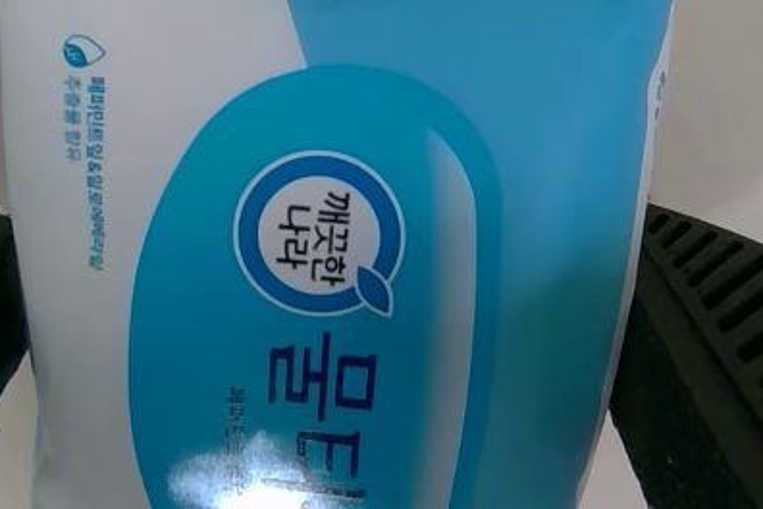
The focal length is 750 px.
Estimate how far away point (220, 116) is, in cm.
8.3
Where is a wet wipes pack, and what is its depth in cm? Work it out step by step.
Pixel: (334, 74)
Endpoints: (14, 208), (642, 208)
Size in pixels = 642 - 14 = 628 px
Real size ≈ 7.4 cm
Depth = focal length · real size / size in pixels = 750 · 7.4 / 628 = 8.8 cm
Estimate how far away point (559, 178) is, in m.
0.08
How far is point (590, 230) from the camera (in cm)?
8.7
